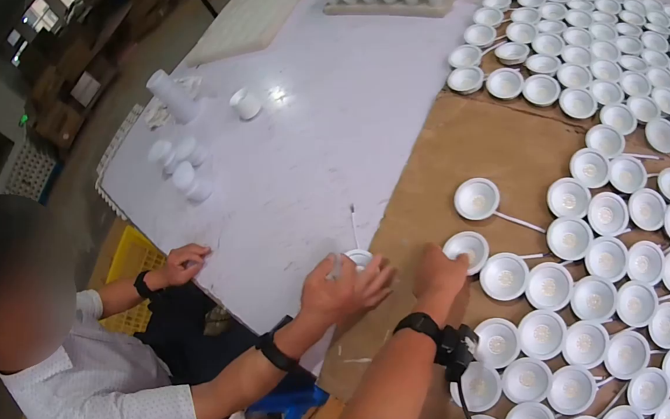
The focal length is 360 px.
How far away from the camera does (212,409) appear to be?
46.7cm

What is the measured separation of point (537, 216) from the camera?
20.35 inches

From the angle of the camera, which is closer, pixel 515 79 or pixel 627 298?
pixel 627 298

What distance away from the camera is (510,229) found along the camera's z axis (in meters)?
0.523

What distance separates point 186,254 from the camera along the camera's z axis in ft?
2.368

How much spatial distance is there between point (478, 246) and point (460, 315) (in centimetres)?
11.0

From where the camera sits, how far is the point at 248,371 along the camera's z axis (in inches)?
18.86

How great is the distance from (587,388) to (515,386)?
108mm

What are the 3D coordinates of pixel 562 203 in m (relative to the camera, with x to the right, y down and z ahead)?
(0.357, -0.019, 0.489)

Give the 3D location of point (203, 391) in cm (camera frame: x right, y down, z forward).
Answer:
(-22.0, 26.5, 48.3)

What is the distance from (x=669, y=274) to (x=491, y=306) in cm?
31.1

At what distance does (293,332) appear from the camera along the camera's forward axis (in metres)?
0.500

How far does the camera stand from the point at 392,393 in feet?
0.920

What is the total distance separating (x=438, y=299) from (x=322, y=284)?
0.568ft

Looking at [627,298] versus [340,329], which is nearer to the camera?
[627,298]

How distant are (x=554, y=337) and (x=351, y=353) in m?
0.316

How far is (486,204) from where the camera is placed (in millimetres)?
537

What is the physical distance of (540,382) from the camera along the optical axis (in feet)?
1.285

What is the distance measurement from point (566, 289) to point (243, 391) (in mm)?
506

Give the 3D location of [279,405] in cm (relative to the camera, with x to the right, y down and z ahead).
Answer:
(-19.6, 56.8, 95.6)

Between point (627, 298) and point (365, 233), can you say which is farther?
point (365, 233)
